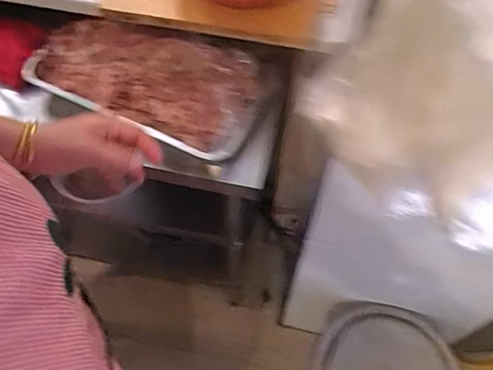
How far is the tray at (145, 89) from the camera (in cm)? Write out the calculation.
Edge pixels: (51, 32), (256, 123)
Physical span: about 34.9 cm
Span in pixels = sqrt((256 - 51)^2 + (123 - 32)^2) = 224 px
Focal length: about 510 px
Distance from the camera = focal length * physical span / span in pixels = 510 * 34.9 / 224 = 79.5 cm
